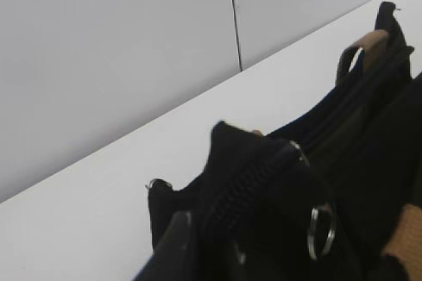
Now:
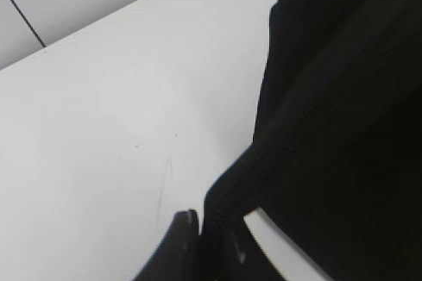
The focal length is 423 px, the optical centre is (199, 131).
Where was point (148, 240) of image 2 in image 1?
out of view
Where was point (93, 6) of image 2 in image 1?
[27, 175]
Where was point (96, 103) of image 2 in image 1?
[21, 274]
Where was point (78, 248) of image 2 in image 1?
out of view
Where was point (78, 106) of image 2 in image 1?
[3, 279]
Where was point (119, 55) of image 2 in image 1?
[49, 222]
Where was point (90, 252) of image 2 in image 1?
out of view
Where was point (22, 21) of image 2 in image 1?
out of view
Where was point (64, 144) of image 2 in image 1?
out of view
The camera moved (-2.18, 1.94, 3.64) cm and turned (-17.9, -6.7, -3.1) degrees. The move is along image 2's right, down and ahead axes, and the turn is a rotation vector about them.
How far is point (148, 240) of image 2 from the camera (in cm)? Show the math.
In image 1: out of view, so can't triangulate
Depth ≈ 29.4 cm
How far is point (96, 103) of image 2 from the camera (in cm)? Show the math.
In image 1: (21, 274)
Lens distortion: small
Without the rotation = (21, 274) rotated by (17.9, 6.7, 3.1) degrees = (81, 126)
Parallax in y = 126 − 103 = 23 px
Pixels from centre = 126 − 131 = -5 px
Depth = (focal length × move down − pixels from centre × move ahead) / parallax = (423 × 1.94 − (-5) × 3.64) / 23 = (820.62 − (-18.2)) / 23 = 838.82 / 23 = 36.5 cm
